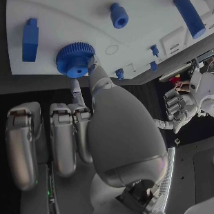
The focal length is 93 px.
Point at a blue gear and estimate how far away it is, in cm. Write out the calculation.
Pixel: (76, 59)
Edge pixels: (67, 75), (80, 42)
Size in the image = √((80 − 67)² + (75 − 42)²) = 35 px
True size ≈ 4.3 cm
Distance from the camera = focal length × true size / size in the image = 93 × 4.3 / 35 = 11.4 cm
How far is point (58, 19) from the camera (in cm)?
7.0
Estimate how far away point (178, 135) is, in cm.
215.8
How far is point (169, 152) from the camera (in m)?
2.082
